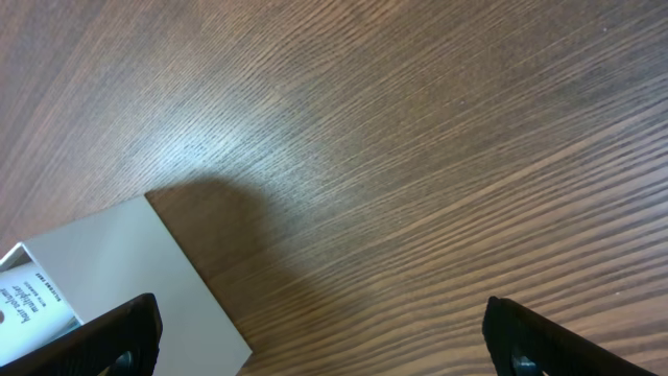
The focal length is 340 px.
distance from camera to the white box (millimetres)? roughly 252 millimetres
